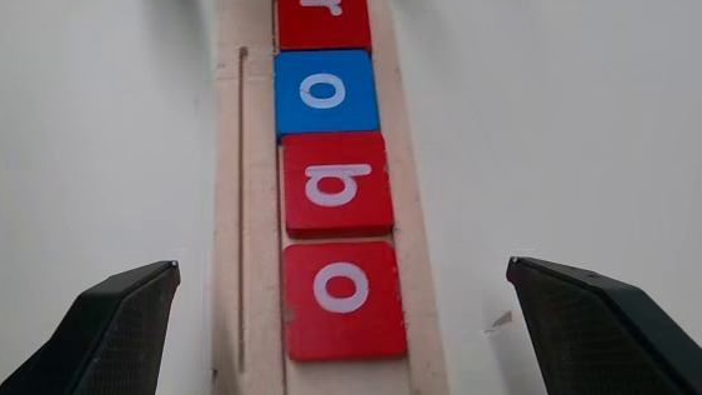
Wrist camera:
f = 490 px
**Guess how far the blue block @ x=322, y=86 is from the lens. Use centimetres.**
13.7 centimetres

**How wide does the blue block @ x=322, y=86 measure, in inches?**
1.1 inches

